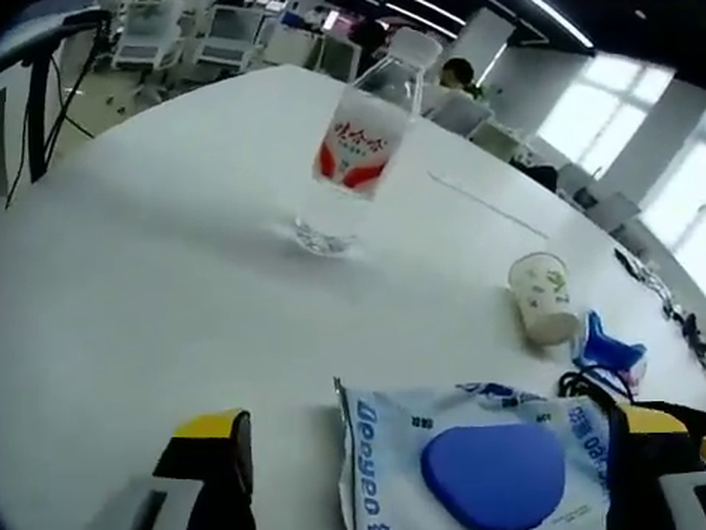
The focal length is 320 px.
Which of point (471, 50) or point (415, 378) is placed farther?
point (471, 50)

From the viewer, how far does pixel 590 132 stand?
2.778 meters

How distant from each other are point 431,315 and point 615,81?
444.5cm

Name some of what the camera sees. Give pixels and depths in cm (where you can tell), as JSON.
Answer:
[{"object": "white packet", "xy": [464, 487], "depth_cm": 13.1}, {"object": "water bottle", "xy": [359, 150]}, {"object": "blue pouch", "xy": [609, 351], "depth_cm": 28.2}, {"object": "paper cup", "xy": [545, 300], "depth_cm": 25.6}, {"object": "white table", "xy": [135, 270]}]

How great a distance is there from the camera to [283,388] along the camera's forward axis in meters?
0.161

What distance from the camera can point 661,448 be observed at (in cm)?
4.3

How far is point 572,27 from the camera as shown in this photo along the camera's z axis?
249.9cm

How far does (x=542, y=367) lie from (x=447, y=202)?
0.287 metres

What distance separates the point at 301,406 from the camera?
15.7 centimetres

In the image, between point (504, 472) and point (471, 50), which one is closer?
point (504, 472)

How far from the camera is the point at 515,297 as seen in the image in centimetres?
32.5

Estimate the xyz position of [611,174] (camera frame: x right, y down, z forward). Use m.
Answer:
(2.546, -0.987, 2.327)

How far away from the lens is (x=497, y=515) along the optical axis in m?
0.117

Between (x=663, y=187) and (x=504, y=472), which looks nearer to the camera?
(x=504, y=472)

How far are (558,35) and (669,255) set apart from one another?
4047mm

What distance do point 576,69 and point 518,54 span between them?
6.362 ft

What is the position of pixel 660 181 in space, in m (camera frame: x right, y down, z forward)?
(2.651, -0.816, 1.736)

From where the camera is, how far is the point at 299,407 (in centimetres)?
15.6
